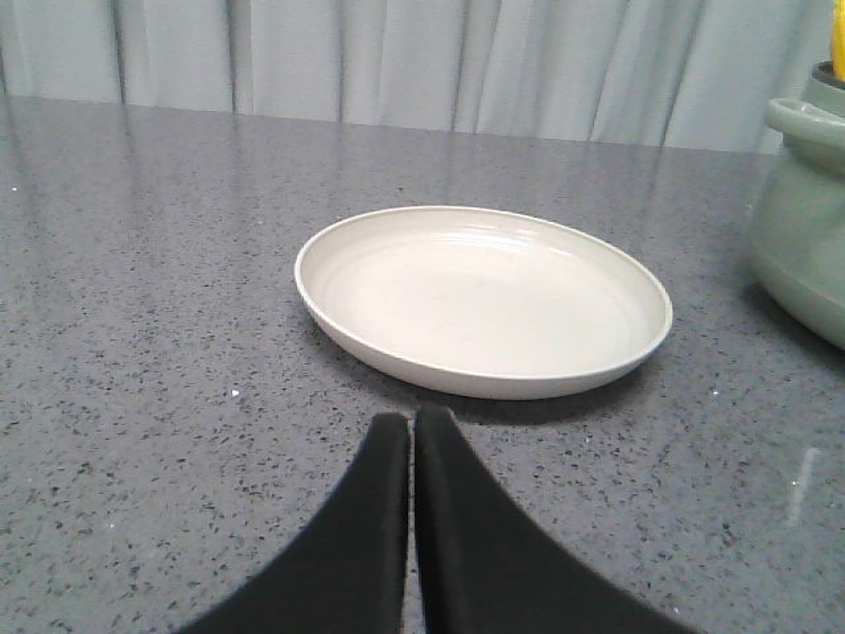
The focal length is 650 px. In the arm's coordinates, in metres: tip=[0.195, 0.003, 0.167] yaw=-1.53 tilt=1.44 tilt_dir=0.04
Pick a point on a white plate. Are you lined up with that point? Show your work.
White plate: at (482, 297)
Where the gripper would land, going straight down: below the picture
Offset right in the picture ≈ 0.053 m
Offset up in the picture ≈ 0.230 m
Picture right, in the arm's axes = (cos(yaw), sin(yaw)) = (cos(-1.53), sin(-1.53)) = (0.041, -0.999)
Picture up, in the arm's axes = (-sin(yaw), cos(yaw)) = (0.999, 0.041)
Move = offset right × picture right + offset up × picture up = 0.053 × (0.041, -0.999) + 0.230 × (0.999, 0.041) = (0.232, -0.044) m
Target = tip + move = (0.195, 0.003) + (0.232, -0.044) = (0.427, -0.041) m
Distance to move = √(0.232² + (-0.044)²) = 0.236 m
Lined up (within 0.02 m)? 0.236 ≥ 0.02, so no
